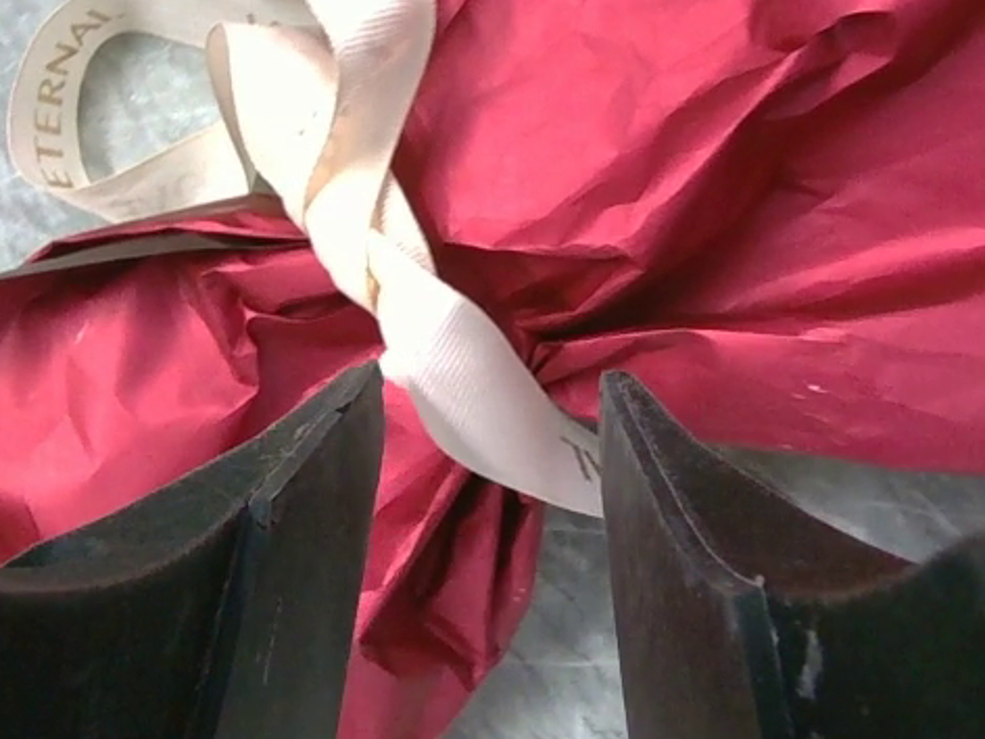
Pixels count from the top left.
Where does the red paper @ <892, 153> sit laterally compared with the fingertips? Right 7 cm.
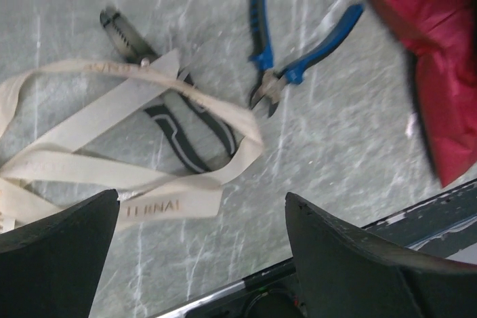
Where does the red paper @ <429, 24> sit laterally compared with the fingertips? Right 23 cm.
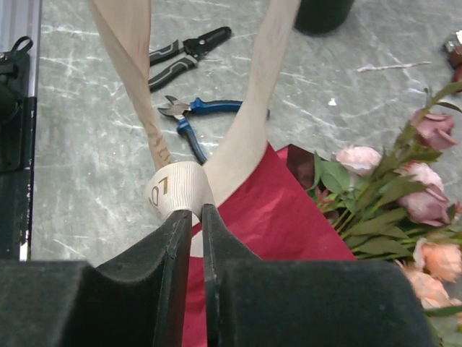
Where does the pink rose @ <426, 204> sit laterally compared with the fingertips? Right 22 cm.
